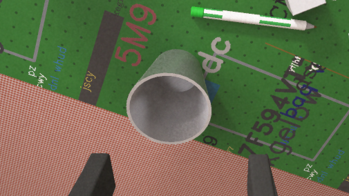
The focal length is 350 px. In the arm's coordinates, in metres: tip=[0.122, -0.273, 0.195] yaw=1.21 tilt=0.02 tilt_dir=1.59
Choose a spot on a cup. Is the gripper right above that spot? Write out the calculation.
Cup: at (171, 99)
Where the gripper would land: (200, 8)
Error right in the picture ≈ -0.036 m
Error up in the picture ≈ -0.105 m
Picture right, in the arm's axes = (cos(yaw), sin(yaw)) = (cos(1.21), sin(1.21)) = (0.353, 0.936)
Picture up, in the arm's axes = (-sin(yaw), cos(yaw)) = (-0.936, 0.353)
Move = error right × picture right + error up × picture up = -0.036 × (0.353, 0.936) + (-0.105) × (-0.936, 0.353) = (0.086, -0.071) m
Goal = tip + move = (0.122, -0.273) + (0.086, -0.071) = (0.208, -0.344) m
Length of the move = √(0.086² + (-0.071)²) = 0.112 m
Lined up (within 0.02 m)? 0.112 ≥ 0.02, so no
